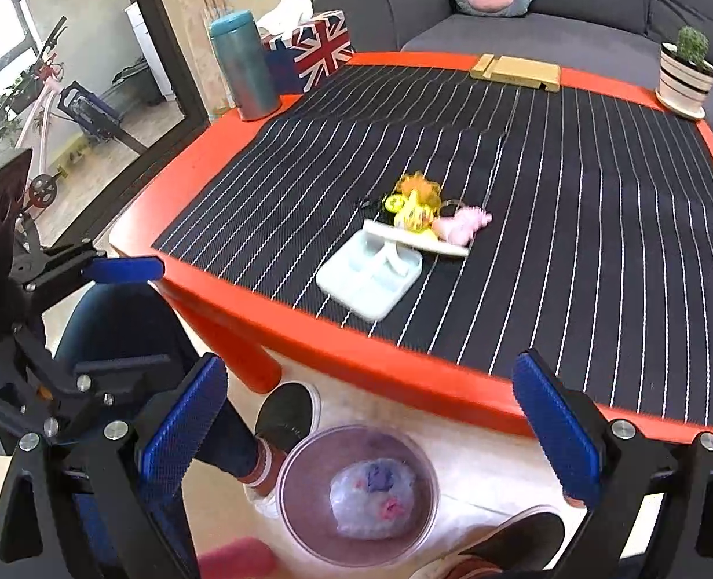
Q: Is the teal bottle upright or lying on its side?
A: Upright
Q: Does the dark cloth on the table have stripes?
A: Yes, it does
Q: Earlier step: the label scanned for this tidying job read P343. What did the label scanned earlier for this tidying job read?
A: The label read P343.
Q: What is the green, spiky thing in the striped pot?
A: It is a small cactus.
Q: What is the depth value of the translucent purple bin at (x=298, y=461)?
A: 45.4 centimetres.
Q: how far is the translucent purple bin at (x=298, y=461) from the pale blue compartment tray at (x=370, y=279) in real life
A: 33.9 centimetres.
